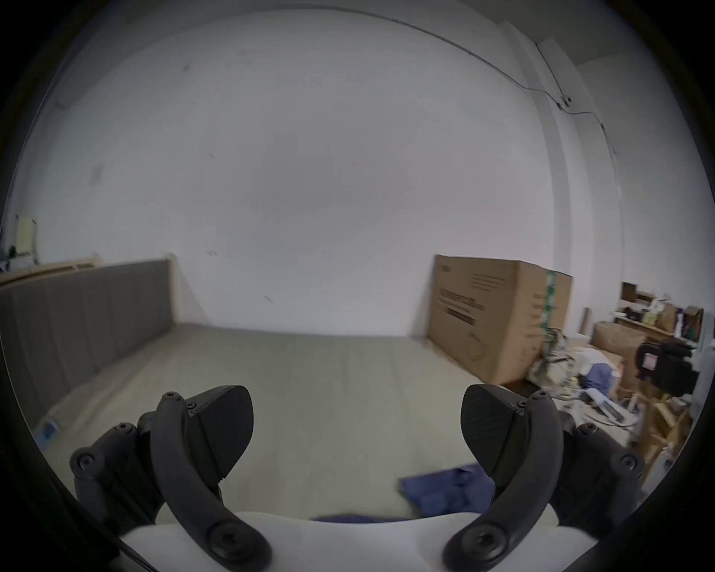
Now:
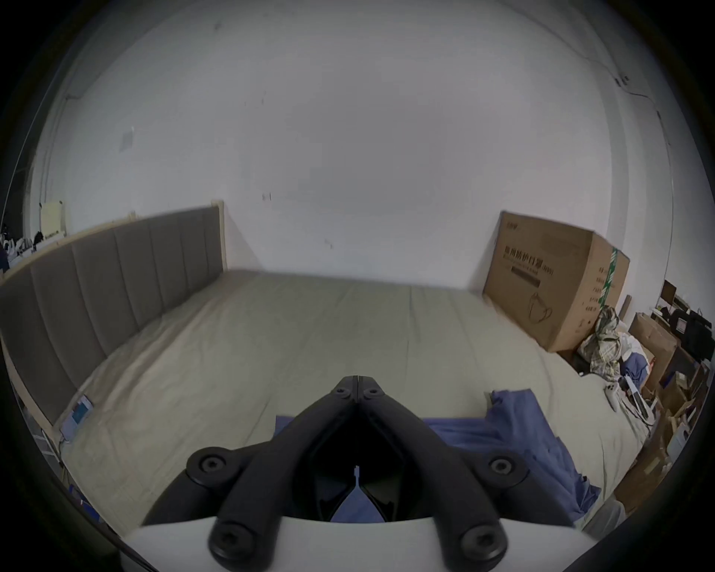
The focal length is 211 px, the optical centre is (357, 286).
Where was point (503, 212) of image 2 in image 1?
[436, 256]
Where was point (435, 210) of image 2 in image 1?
[368, 264]
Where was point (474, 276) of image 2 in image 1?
[414, 321]
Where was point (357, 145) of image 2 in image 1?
[294, 206]
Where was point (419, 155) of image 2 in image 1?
[350, 212]
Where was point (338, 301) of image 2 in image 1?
[274, 355]
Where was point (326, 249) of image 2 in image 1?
[266, 305]
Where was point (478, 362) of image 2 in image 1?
[405, 405]
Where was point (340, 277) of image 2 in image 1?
[281, 331]
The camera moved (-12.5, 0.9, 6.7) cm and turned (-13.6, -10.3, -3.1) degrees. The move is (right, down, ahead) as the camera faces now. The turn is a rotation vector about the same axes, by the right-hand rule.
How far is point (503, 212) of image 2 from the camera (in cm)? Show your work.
Match in image 1: (436, 256)
Lens distortion: too large to triangulate
Estimated depth: about 95.8 cm
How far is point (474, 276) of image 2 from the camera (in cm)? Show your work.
Match in image 1: (414, 321)
Lens distortion: too large to triangulate
Estimated depth: about 111.1 cm
